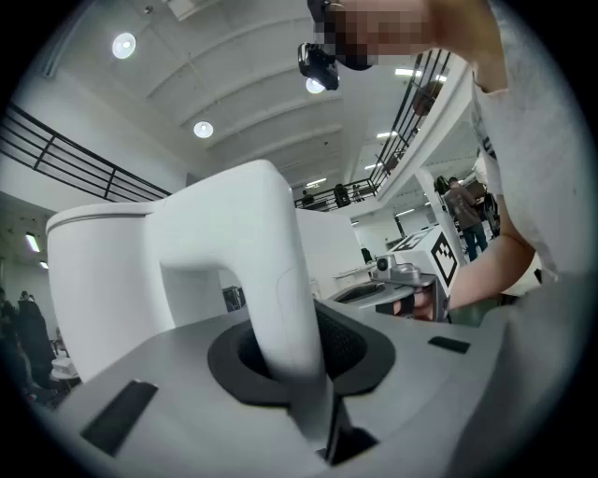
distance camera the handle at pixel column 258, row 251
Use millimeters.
around 62mm
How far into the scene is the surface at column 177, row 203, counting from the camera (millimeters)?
around 65mm
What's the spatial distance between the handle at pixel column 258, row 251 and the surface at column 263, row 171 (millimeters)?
around 38mm
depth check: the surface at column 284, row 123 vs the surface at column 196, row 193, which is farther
the surface at column 284, row 123
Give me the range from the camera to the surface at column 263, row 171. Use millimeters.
around 62mm
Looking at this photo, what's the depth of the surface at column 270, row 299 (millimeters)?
around 61mm
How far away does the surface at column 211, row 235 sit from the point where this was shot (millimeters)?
around 63mm
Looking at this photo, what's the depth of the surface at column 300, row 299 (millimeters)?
around 64mm
